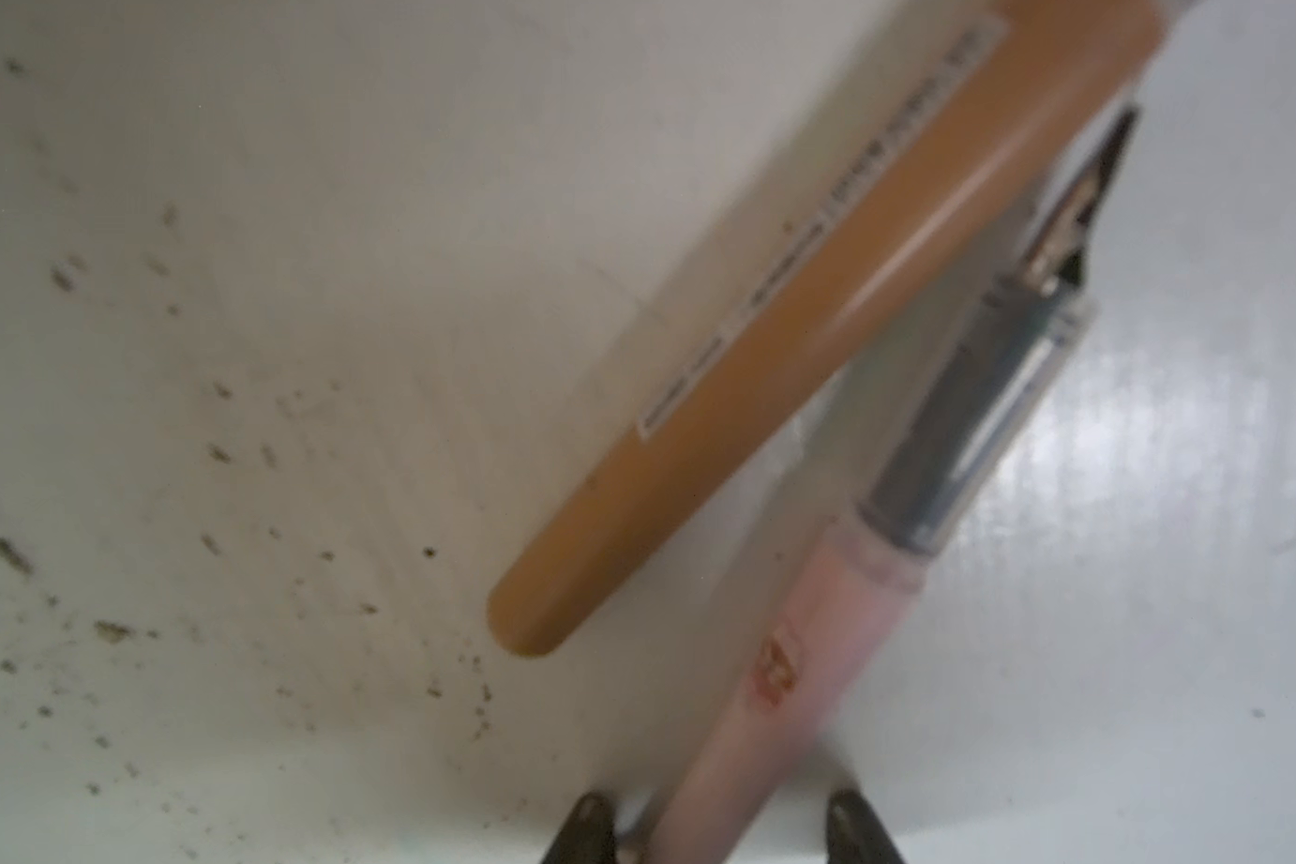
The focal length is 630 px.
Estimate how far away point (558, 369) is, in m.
0.066
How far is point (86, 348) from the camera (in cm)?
6.6
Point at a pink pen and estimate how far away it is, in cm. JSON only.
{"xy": [1028, 322], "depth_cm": 5.6}
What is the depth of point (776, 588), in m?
0.077
